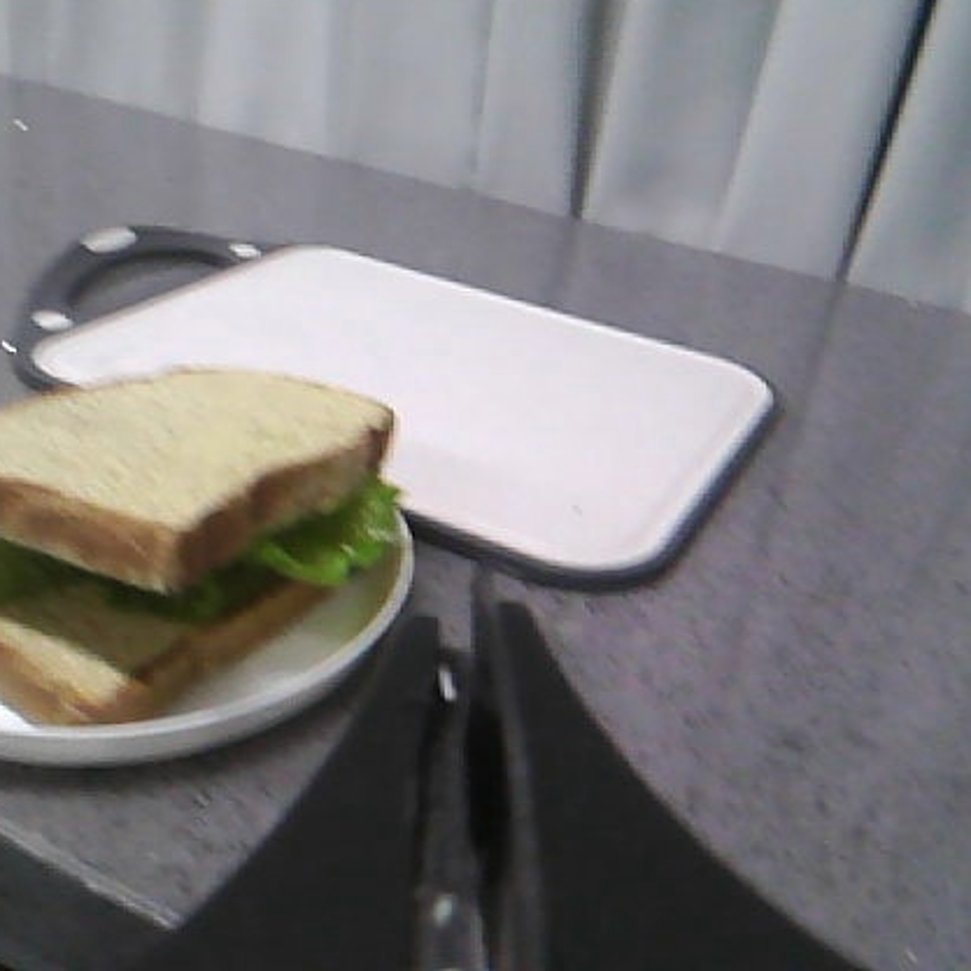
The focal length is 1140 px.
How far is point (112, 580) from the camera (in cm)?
35.3
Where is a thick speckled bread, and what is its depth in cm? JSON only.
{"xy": [143, 480], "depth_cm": 31.6}
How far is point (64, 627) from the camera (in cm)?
33.3
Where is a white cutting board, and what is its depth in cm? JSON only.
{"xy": [562, 441], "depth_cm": 50.6}
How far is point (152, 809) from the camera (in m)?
0.303
